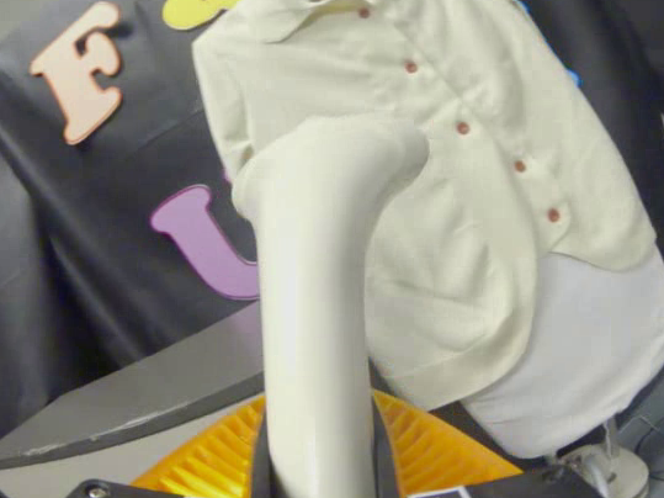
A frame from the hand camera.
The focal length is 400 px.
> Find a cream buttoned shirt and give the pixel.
(444, 133)
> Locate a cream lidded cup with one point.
not visible
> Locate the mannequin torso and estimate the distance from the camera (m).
(587, 356), 0.389 meters
